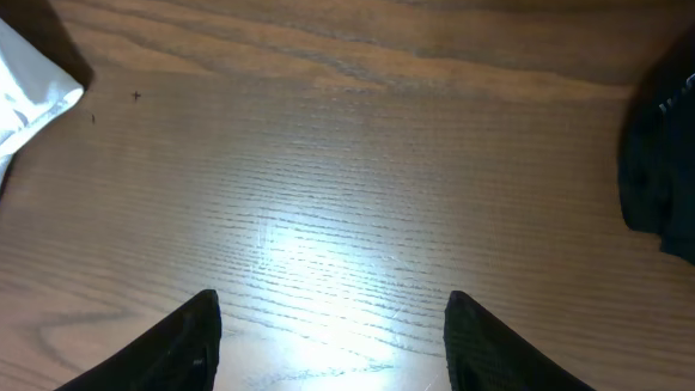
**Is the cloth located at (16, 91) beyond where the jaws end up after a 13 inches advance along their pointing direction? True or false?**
False

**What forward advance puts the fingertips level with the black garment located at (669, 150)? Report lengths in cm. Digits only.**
9.0

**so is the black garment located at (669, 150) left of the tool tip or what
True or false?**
False

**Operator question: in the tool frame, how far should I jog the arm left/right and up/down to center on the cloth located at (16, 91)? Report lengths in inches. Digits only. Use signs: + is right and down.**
(-7.9, -0.8)

